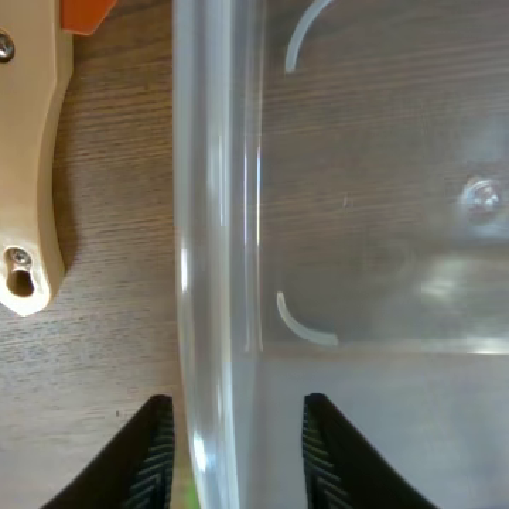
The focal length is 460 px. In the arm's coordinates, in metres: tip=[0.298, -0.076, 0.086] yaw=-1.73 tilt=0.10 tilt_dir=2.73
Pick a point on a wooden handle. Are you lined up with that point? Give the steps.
Wooden handle: at (12, 86)
Where the gripper would land: (246, 210)
Gap right in the image ≈ -0.073 m
Gap up in the image ≈ 0.048 m
Image right, in the arm's axes = (cos(yaw), sin(yaw)) = (cos(-1.73), sin(-1.73)) = (-0.159, -0.987)
Image up, in the arm's axes = (-sin(yaw), cos(yaw)) = (0.987, -0.159)
Move = gap right × image right + gap up × image up = -0.073 × (-0.159, -0.987) + 0.048 × (0.987, -0.159) = (0.059, 0.064) m
New position = tip + move = (0.298, -0.076) + (0.059, 0.064) = (0.357, -0.012) m
Length of the move = √(0.059² + 0.064²) = 0.087 m
Lined up (within 0.02 m)? 0.087 ≥ 0.02, so no
